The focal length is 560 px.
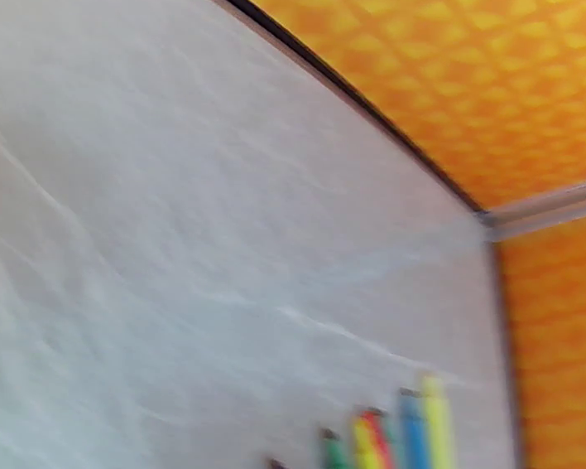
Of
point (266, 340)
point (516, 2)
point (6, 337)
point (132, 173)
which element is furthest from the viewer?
point (516, 2)

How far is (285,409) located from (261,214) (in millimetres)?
129

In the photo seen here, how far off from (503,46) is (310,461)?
0.429 m

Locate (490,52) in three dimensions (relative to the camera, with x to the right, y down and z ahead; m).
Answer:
(0.194, -0.191, 0.519)

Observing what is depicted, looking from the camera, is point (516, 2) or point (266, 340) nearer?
point (266, 340)

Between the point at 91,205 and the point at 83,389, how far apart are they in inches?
3.55

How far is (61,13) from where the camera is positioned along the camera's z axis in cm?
27.8

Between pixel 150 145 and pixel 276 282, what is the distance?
0.122 m

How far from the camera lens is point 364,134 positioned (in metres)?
0.541

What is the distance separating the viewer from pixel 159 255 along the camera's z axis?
0.292 m

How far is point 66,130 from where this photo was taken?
26.4cm

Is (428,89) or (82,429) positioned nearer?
(82,429)

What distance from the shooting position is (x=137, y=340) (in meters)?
0.263

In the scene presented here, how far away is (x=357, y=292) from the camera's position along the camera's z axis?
1.440ft

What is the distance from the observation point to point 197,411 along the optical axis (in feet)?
0.910

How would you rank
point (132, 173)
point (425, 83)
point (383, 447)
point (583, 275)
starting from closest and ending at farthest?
point (132, 173) → point (383, 447) → point (425, 83) → point (583, 275)

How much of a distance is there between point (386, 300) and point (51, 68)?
33.4 cm

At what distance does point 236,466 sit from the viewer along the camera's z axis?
285 millimetres

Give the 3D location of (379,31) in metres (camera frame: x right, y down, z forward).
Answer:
(0.078, -0.194, 0.499)

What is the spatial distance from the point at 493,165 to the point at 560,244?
0.600 ft

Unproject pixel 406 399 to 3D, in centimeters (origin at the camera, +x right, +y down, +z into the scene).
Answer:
(9.6, 13.8, 44.9)

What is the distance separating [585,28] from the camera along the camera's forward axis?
1.551 ft

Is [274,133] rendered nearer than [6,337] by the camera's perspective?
No
